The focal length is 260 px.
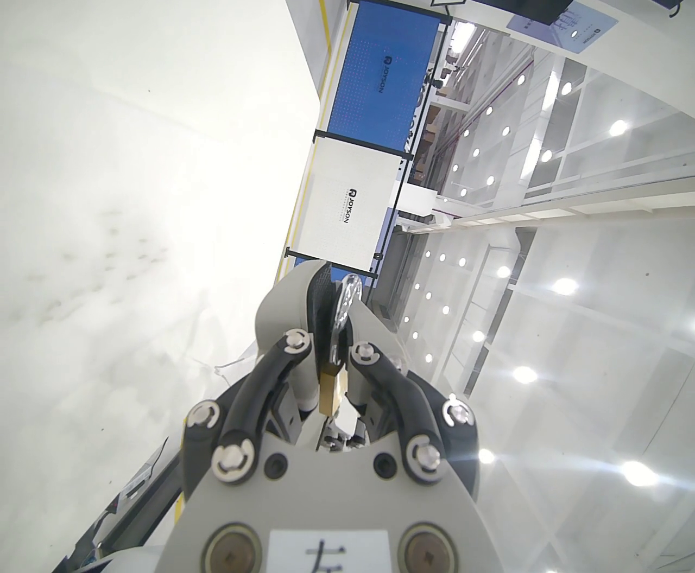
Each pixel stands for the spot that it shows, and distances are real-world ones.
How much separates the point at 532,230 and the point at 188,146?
766.8 cm

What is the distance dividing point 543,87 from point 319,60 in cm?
618.5

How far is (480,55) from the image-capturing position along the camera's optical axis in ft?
22.841

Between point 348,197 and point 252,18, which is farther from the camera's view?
point 348,197

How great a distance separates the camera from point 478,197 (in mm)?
7497

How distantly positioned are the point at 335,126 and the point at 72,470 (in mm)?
3437

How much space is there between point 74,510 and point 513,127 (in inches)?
350.29

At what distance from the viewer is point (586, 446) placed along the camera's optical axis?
4127 mm

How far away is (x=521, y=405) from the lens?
5443 millimetres

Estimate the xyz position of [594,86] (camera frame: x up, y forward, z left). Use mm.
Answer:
(4014, 4578, -5148)

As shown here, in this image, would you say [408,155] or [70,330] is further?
[408,155]

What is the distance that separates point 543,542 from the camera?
177.99 inches

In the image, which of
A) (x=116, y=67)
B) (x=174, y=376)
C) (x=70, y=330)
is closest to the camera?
(x=116, y=67)

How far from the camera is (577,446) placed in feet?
13.960

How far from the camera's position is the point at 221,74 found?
9.01 inches

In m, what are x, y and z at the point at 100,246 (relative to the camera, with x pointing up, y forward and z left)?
(0.027, 0.169, 0.162)

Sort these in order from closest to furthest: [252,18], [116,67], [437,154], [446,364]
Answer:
1. [116,67]
2. [252,18]
3. [446,364]
4. [437,154]

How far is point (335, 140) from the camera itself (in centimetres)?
300.9

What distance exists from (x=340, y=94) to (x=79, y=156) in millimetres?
3469

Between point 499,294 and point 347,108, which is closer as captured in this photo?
point 347,108

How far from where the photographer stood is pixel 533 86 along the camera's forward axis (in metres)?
5.668

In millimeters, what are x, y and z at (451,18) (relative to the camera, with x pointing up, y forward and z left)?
(2883, 2564, -1223)

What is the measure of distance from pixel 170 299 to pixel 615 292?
624.6 cm
